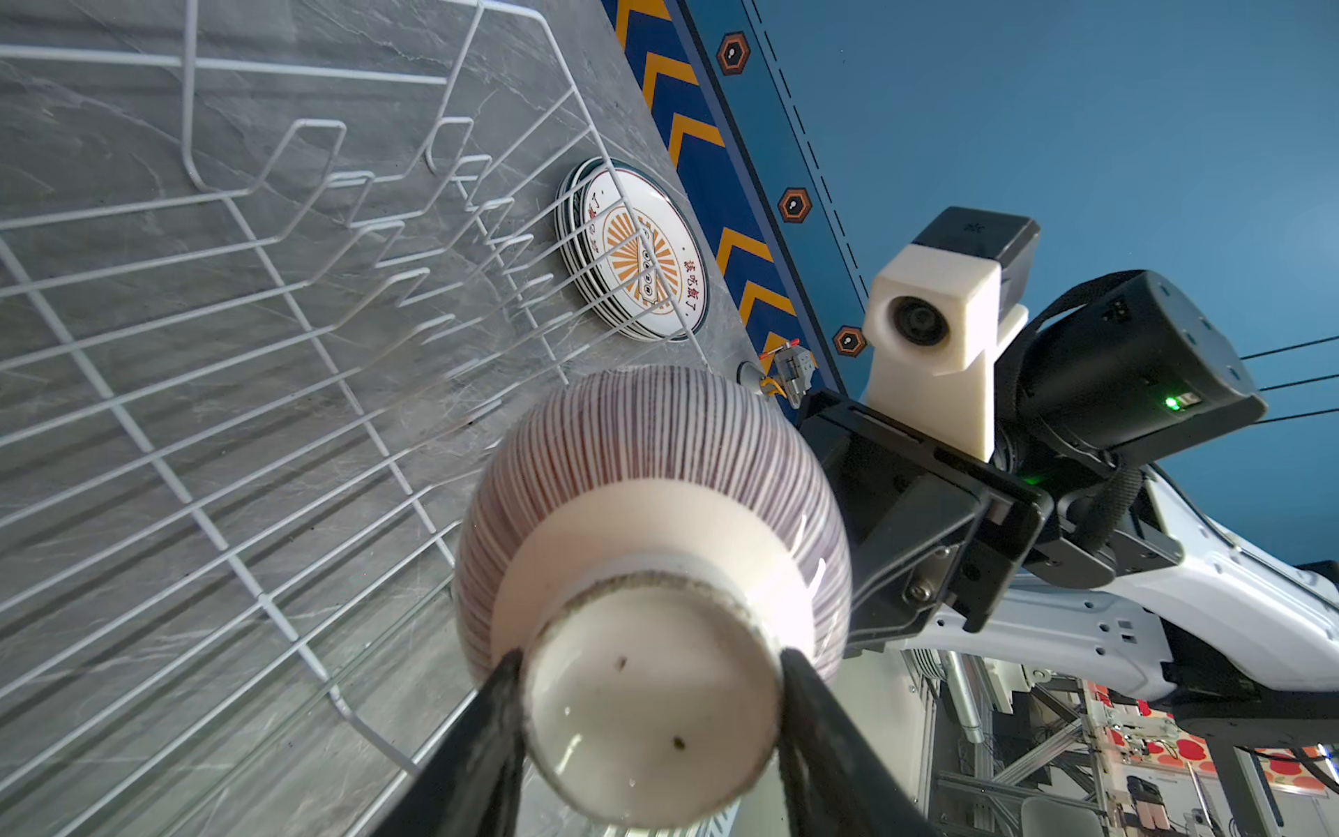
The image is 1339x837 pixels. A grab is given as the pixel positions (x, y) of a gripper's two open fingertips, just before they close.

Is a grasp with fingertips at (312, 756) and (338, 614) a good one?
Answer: No

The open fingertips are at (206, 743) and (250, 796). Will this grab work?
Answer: Yes

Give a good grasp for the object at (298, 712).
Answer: [[266, 703], [302, 736]]

